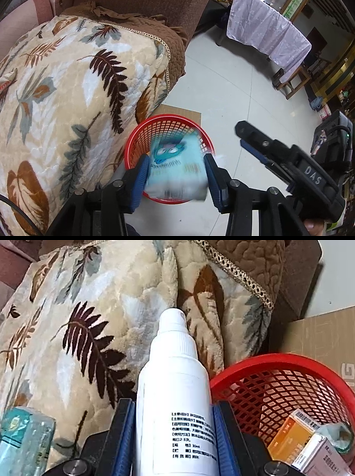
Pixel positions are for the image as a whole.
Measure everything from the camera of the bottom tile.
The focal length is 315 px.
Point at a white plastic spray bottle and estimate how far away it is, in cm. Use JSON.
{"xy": [174, 434], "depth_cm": 9.9}
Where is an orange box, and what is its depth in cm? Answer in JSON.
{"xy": [295, 431], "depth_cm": 34.1}
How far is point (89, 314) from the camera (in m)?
0.371
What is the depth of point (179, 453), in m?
0.093
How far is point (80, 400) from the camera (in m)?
0.321
